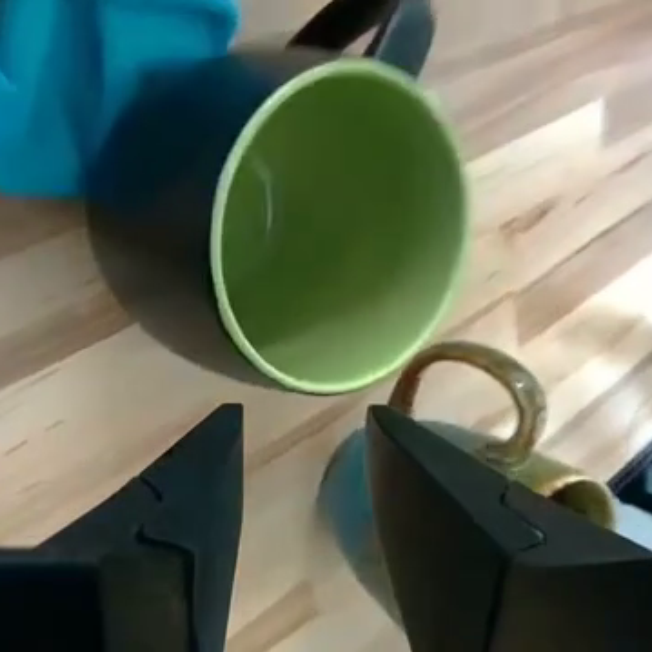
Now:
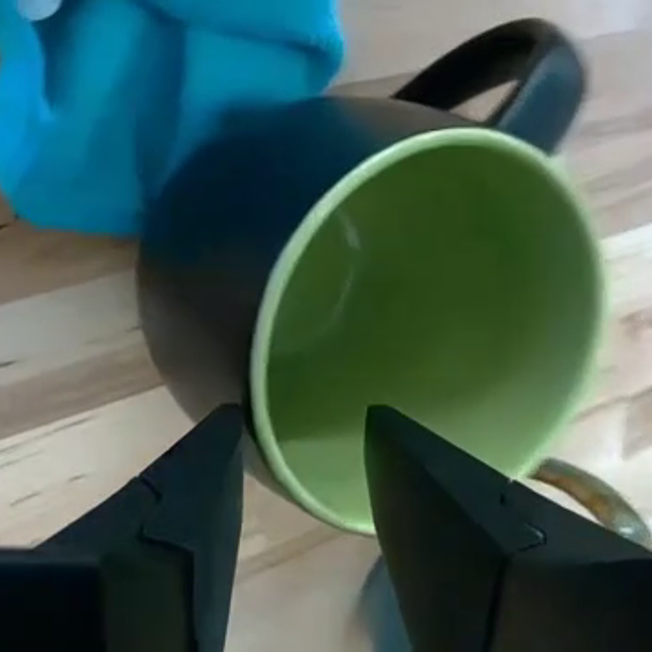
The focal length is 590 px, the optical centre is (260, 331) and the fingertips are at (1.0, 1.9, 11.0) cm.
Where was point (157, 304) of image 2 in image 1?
[114, 247]
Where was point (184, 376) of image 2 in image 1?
[153, 312]
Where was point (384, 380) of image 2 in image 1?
[313, 291]
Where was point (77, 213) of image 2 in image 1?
[32, 179]
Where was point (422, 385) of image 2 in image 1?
[345, 289]
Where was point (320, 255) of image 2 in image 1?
[241, 192]
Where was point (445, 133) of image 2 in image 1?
[325, 67]
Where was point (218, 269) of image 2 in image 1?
[169, 212]
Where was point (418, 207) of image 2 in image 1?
[319, 141]
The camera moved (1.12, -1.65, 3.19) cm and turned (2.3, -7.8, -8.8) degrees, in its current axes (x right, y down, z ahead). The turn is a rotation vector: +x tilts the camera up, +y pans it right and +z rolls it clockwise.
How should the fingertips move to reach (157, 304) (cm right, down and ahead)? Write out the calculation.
Match in image 1: (114, 247)
Lens distortion: small
Without the rotation = (114, 247) rotated by (-2.3, 7.8, 8.8) degrees = (209, 258)
Shift in x = 209 - 157 = 52 px
Pixels from centre = 209 - 260 = -51 px
Depth = (focal length × move right - pixels from centre × move ahead) / shift = (590 × 1.12 - (-51) × 3.19) / 52 = (660.8 - (-162.69)) / 52 = 823.49 / 52 = 15.8 cm
Right of the camera = (x - centre x) × depth / focal length = (157 - 260) × 15.8 / 590 = -2.8 cm
Down from the camera = (y - centre y) × depth / focal length = (304 - 331) × 15.8 / 590 = -0.7 cm
From the fingertips = (right, down, depth) - fingertips = (-2.8, -0.7, 15.8) - (1.0, 1.9, 11.0) = (-3.8, -2.6, 4.8) cm
Is that point where the fingertips would close? no
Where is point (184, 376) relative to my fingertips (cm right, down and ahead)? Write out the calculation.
Match in image 1: (153, 312)
Lens distortion: small
Without the rotation = (153, 312) rotated by (-2.3, 7.8, 8.8) degrees = (236, 326)
Shift in x = 236 - 184 = 52 px
Pixels from centre = 236 - 260 = -24 px
Depth = (focal length × move right - pixels from centre × move ahead) / shift = (590 × 1.12 - (-24) × 3.19) / 52 = (660.8 - (-76.56)) / 52 = 737.36 / 52 = 14.2 cm
Right of the camera = (x - centre x) × depth / focal length = (184 - 260) × 14.2 / 590 = -1.8 cm
Down from the camera = (y - centre y) × depth / focal length = (376 - 331) × 14.2 / 590 = 1.1 cm
From the fingertips = (right, down, depth) - fingertips = (-1.8, 1.1, 14.2) - (1.0, 1.9, 11.0) = (-2.8, -0.8, 3.2) cm
Is that point where the fingertips would close? no
